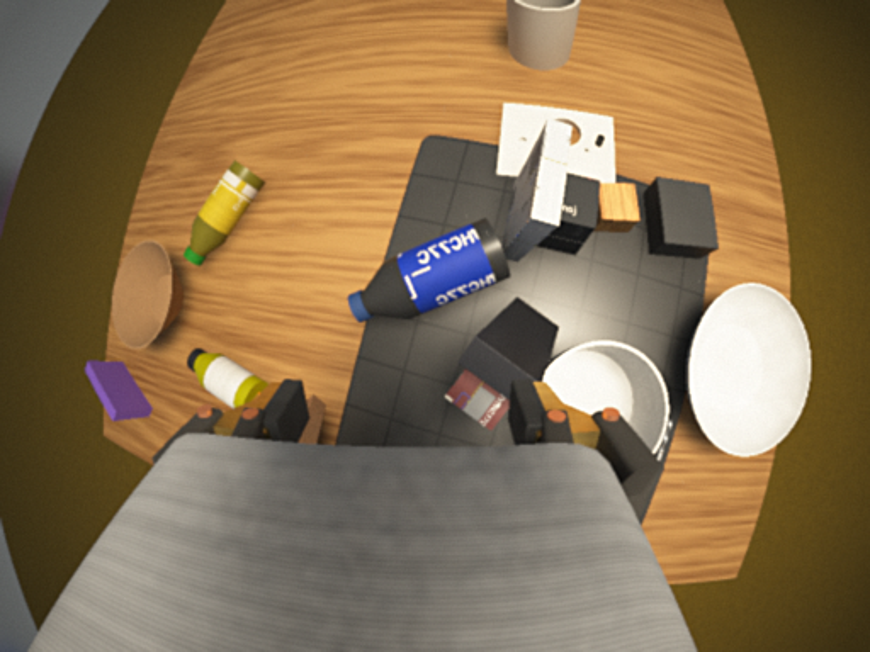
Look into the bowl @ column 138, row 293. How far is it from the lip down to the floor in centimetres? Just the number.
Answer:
5.1
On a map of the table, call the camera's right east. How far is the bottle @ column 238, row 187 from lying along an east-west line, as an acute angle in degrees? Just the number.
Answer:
53
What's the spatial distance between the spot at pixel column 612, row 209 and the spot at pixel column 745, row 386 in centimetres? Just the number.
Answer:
24.6
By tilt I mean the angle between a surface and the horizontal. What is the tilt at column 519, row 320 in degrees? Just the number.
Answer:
67
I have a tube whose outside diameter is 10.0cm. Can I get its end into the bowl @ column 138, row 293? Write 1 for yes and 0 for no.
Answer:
1
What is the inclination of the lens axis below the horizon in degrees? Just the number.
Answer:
79
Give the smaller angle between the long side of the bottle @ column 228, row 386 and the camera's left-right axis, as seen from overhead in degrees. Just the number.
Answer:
23
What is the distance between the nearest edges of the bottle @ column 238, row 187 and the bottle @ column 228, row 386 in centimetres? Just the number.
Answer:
10.4
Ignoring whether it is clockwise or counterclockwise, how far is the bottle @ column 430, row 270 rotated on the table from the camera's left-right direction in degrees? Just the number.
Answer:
22
